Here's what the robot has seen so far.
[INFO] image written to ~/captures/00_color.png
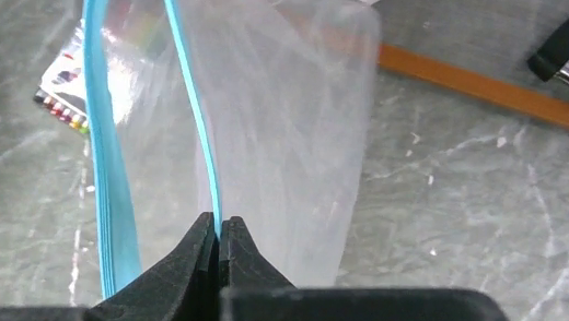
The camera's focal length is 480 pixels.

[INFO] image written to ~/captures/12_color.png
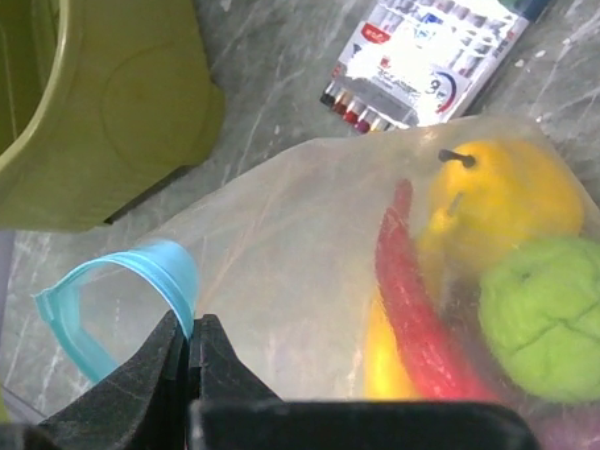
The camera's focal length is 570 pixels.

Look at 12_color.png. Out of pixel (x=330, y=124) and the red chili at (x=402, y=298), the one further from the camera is pixel (x=330, y=124).
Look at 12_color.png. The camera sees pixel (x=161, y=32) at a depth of 42 centimetres.
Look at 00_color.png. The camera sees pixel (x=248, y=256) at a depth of 11 centimetres.
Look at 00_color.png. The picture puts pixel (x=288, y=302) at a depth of 4 centimetres.
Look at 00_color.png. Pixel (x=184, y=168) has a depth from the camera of 45 centimetres.
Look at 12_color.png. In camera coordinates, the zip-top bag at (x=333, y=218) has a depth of 41 centimetres.
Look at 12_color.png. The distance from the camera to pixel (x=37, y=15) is 65 centimetres.
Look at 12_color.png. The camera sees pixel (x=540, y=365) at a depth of 25 centimetres.
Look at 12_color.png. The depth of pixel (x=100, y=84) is 36 centimetres.
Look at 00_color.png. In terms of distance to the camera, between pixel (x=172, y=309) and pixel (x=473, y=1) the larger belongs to pixel (x=473, y=1).
